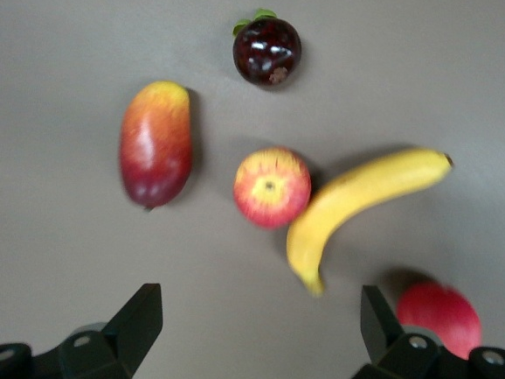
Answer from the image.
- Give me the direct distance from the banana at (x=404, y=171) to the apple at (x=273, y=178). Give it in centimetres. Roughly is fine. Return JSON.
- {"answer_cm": 12}
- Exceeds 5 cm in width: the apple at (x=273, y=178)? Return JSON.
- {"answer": true}
